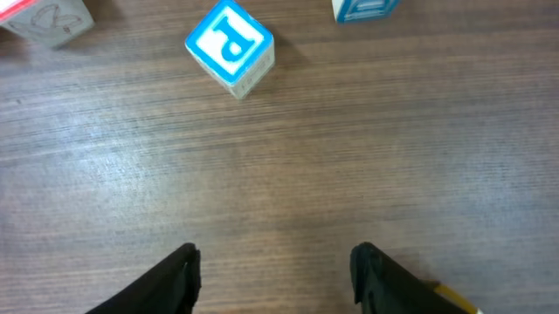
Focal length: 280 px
For the fingertips to be even with the red drawing at (47, 21), the arm must advance 85 mm.
For the fingertips to be even with the white cube at (230, 43), the arm must advance 65 mm.
To grasp the white cube at (230, 43), the jaws have to slide left.
To aim the arm at the red drawing at (47, 21), jog it 115 mm to the left and 72 mm up.
